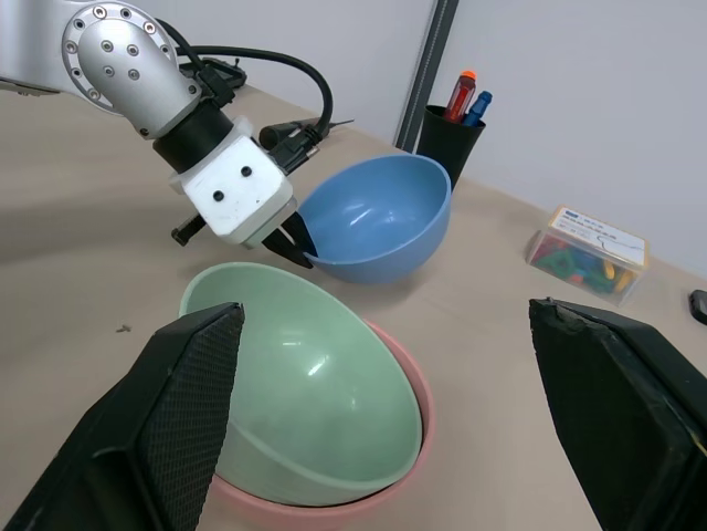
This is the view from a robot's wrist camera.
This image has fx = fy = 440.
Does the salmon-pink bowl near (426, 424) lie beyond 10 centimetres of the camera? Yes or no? yes
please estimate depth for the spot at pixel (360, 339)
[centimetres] That's 28.8 centimetres.
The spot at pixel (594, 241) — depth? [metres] Somewhere near 0.495 metres.
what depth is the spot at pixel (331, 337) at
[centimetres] 29.3 centimetres, roughly.
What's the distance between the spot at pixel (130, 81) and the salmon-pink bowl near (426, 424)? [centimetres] Just about 26.1 centimetres.
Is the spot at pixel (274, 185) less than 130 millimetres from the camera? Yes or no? no
